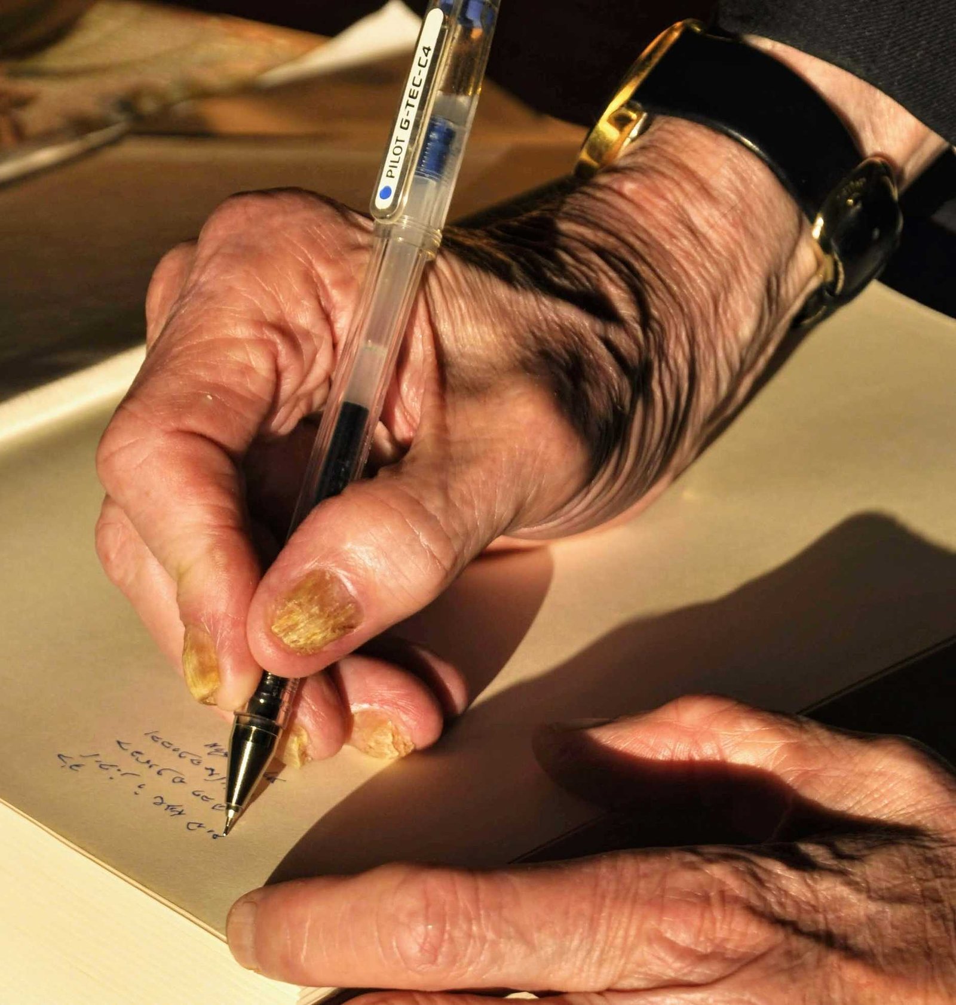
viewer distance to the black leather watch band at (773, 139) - 13.3 in.
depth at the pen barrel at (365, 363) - 11.2 in.
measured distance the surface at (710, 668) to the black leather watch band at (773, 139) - 4.0 in.
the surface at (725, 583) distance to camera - 12.8 in.
